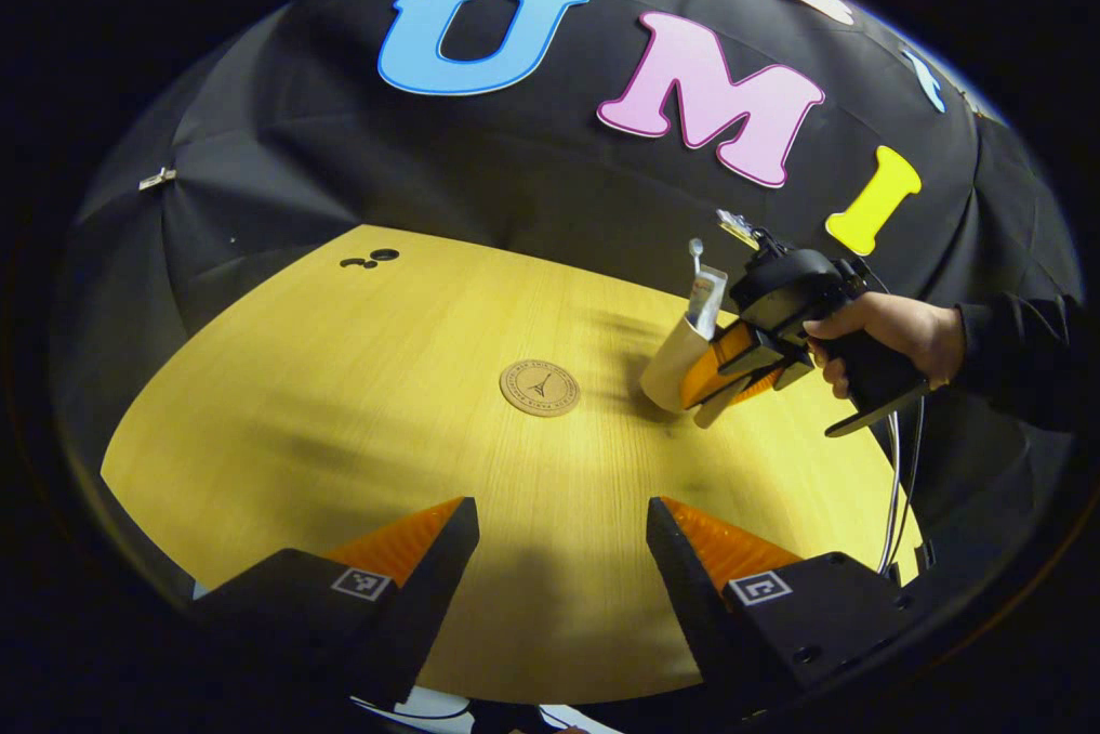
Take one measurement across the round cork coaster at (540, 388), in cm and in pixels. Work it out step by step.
True span ≈ 8.9 cm
Opposite edges: (500, 388), (579, 388)
Apparent span = 579 - 500 = 79 px
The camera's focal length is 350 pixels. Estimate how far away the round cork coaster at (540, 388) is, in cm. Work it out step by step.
Depth = focal length · true span / apparent span = 350 · 8.9 / 79 = 39.4 cm
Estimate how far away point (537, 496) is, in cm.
27.0
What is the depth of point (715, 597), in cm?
6.9
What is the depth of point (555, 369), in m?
0.41
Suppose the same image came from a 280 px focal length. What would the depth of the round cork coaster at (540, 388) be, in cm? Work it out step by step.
Depth = focal length · true span / apparent span = 280 · 8.9 / 79 = 31.5 cm
